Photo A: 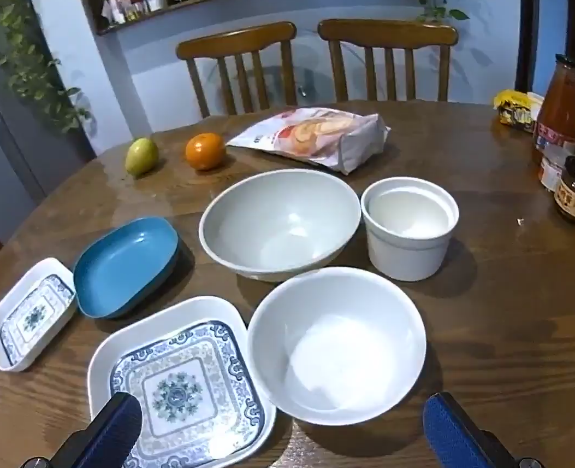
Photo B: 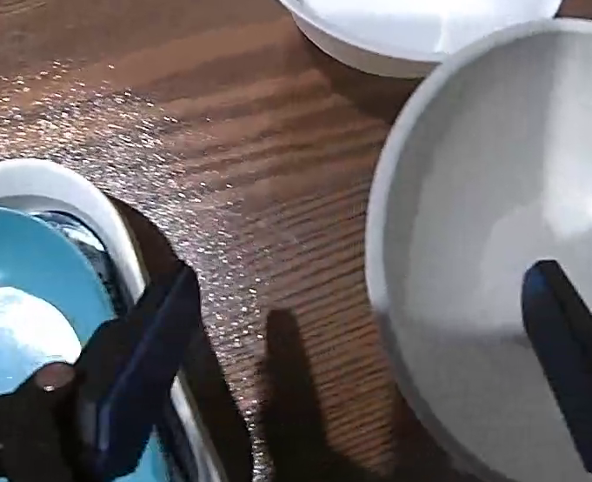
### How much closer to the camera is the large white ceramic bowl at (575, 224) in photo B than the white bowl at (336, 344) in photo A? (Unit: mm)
76 millimeters

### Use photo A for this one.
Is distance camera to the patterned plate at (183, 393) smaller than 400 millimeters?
Yes

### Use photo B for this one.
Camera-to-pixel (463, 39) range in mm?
~192 millimeters

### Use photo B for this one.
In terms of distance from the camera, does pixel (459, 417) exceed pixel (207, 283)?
No

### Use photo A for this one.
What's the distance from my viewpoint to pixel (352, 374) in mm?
~227 millimeters

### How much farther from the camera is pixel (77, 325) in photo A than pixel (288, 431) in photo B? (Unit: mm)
140 millimeters

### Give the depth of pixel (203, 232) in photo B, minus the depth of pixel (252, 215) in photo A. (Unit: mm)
-162 millimeters

